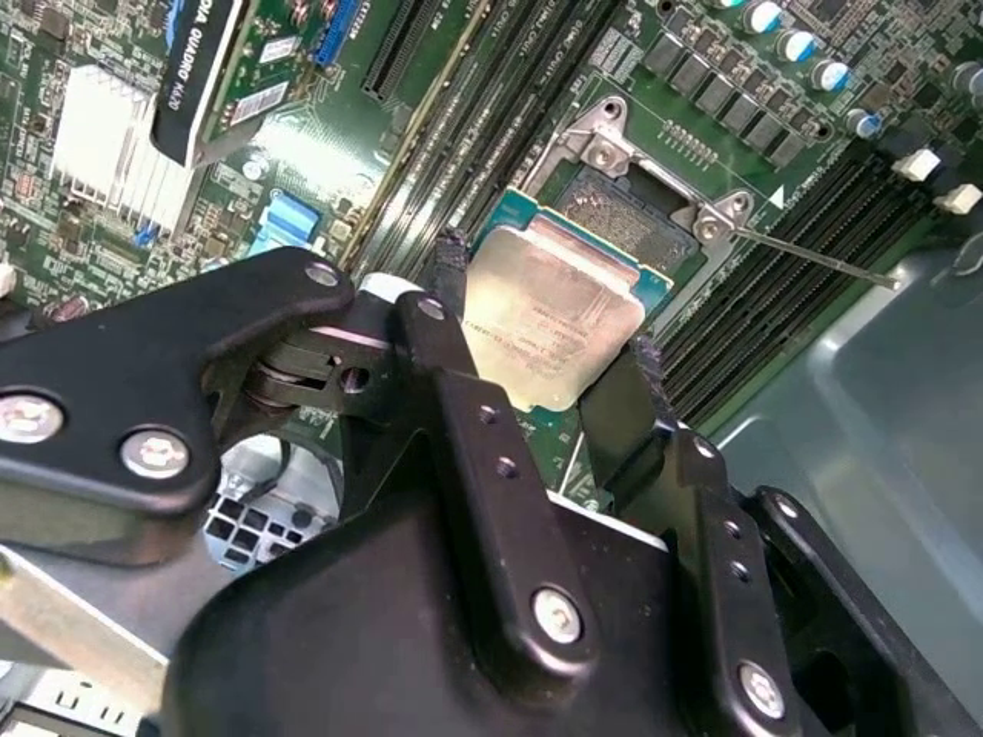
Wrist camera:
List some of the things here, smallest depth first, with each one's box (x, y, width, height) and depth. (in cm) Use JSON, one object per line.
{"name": "metal CPU socket", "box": [464, 216, 183, 195], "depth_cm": 14.2}
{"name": "cylindrical capacitor", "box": [776, 29, 40, 34], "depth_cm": 17.7}
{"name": "cylindrical capacitor", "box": [811, 60, 38, 32], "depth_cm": 18.0}
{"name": "white plastic connector", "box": [892, 149, 50, 34], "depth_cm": 18.3}
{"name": "black memory slot", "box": [362, 0, 79, 101], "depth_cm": 18.5}
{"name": "cylindrical capacitor", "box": [846, 109, 37, 31], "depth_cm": 18.7}
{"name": "white plastic connector", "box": [935, 183, 48, 32], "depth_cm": 18.7}
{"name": "green motherboard", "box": [0, 0, 983, 424], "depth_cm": 20.2}
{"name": "silver heat sink", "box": [49, 64, 145, 168], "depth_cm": 20.4}
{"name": "black memory slot", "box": [665, 146, 266, 278], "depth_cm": 22.9}

